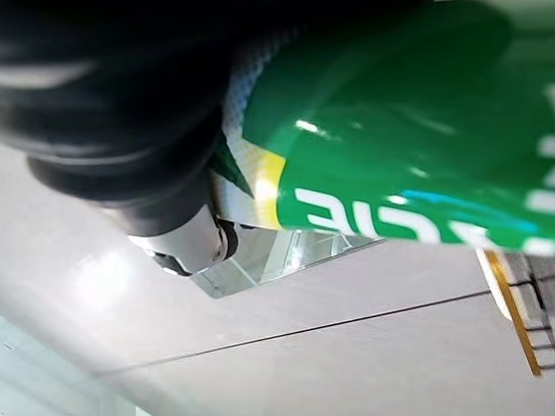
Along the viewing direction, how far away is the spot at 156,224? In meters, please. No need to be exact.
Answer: 0.09 meters
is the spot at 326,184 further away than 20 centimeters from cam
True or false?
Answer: False
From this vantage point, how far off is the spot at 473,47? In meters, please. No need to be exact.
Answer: 0.05 meters
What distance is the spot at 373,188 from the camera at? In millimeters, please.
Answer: 84 millimeters
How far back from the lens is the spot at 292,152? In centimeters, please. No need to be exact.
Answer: 7 centimeters
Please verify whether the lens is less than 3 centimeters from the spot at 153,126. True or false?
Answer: False
